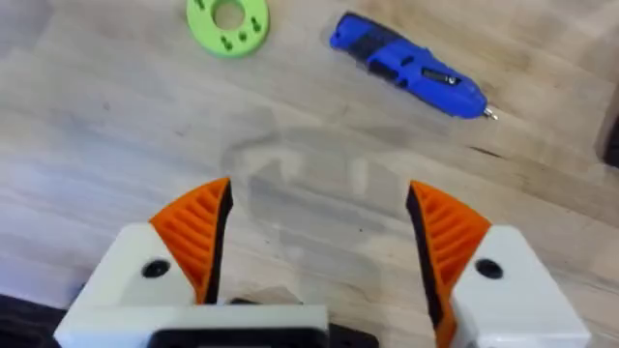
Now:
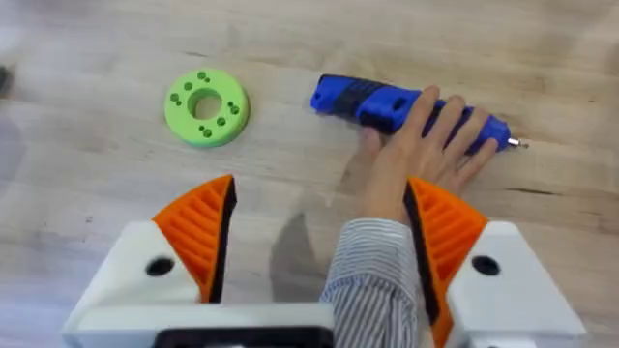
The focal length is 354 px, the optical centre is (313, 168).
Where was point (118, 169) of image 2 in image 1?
[123, 163]
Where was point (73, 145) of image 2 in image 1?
[82, 139]
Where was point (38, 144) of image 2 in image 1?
[50, 136]
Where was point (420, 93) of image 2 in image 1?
moved
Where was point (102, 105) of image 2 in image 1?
[112, 104]
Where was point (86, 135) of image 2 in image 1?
[95, 130]
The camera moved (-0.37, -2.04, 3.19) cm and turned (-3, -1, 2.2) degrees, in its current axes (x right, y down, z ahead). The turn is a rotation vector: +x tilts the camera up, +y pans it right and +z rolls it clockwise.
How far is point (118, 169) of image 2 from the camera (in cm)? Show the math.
In image 1: (123, 163)
Lens distortion: small
Without the rotation = (123, 163) rotated by (3, 1, -2.2) degrees = (130, 152)
Disparity in y = 152 - 169 = -17 px
Pixels from centre = 152 - 168 = -16 px
Depth = (focal length * move down - pixels from centre * move ahead) / disparity = (354 * (-2.04) - (-16) * 3.19) / (-17) = (-722.16 - (-51.04)) / (-17) = -671.12 / (-17) = 39.5 cm
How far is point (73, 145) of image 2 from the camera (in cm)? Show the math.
In image 1: (82, 139)
Lens distortion: small
Without the rotation = (82, 139) rotated by (3, 1, -2.2) degrees = (88, 129)
Disparity in y = 129 - 145 = -16 px
Pixels from centre = 129 - 168 = -39 px
Depth = (focal length * move down - pixels from centre * move ahead) / disparity = (354 * (-2.04) - (-39) * 3.19) / (-16) = (-722.16 - (-124.41)) / (-16) = -597.75 / (-16) = 37.4 cm
